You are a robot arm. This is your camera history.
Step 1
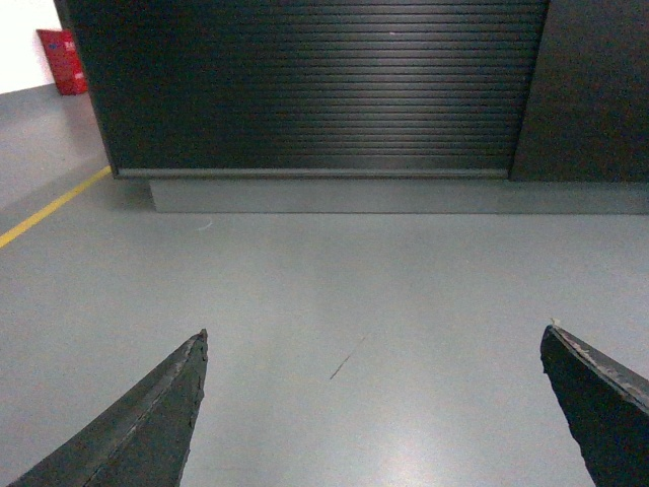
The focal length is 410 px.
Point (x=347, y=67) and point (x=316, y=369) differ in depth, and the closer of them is point (x=316, y=369).
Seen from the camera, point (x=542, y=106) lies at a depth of 1.191 m.
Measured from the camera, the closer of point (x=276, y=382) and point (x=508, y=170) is point (x=276, y=382).
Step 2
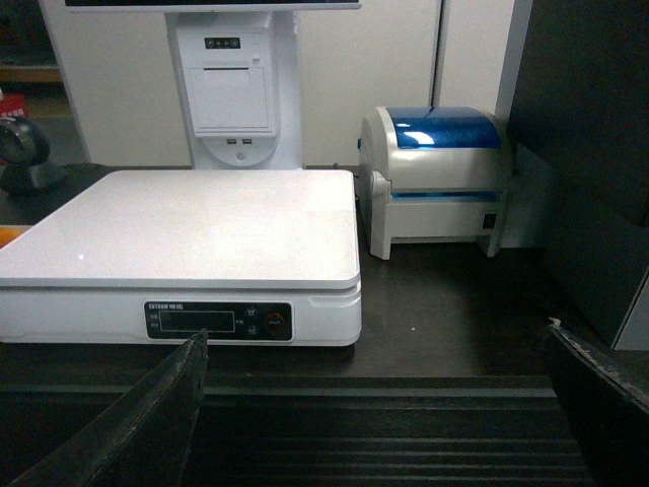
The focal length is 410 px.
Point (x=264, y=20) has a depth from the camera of 0.541 m.
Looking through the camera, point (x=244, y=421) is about 0.434 m away.
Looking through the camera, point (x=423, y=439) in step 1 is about 0.708 m away.
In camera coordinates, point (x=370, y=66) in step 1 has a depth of 1.174 m.
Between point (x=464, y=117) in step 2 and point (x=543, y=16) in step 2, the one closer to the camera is point (x=543, y=16) in step 2.
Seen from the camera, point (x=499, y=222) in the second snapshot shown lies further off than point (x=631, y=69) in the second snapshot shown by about 0.234 m.
